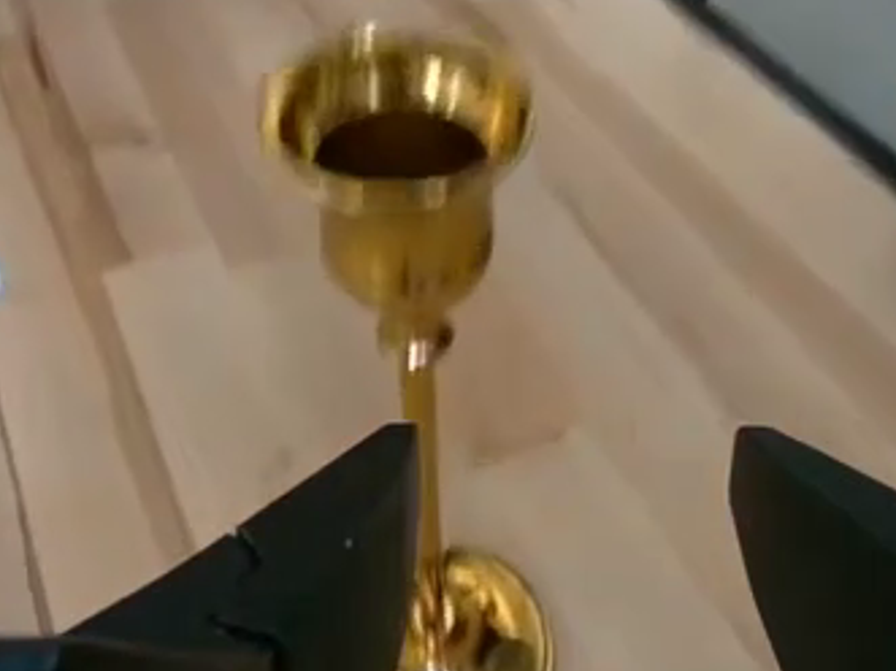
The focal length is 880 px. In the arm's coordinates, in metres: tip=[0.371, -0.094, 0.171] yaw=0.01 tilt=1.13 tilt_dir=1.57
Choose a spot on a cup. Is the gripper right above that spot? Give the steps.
Cup: at (399, 125)
Where the gripper would land: below the picture
Gap right in the picture ≈ -0.024 m
Gap up in the picture ≈ 0.041 m
Picture right, in the arm's axes = (cos(yaw), sin(yaw)) = (cos(0.01), sin(0.01)) = (1.000, 0.010)
Picture up, in the arm's axes = (-sin(yaw), cos(yaw)) = (-0.010, 1.000)
Move = gap right × picture right + gap up × picture up = -0.024 × (1.000, 0.010) + 0.041 × (-0.010, 1.000) = (-0.024, 0.041) m
New position = tip + move = (0.371, -0.094) + (-0.024, 0.041) = (0.347, -0.053) m
Distance to move = √((-0.024)² + 0.041²) = 0.048 m
Lined up (within 0.02 m)? 0.048 ≥ 0.02, so no
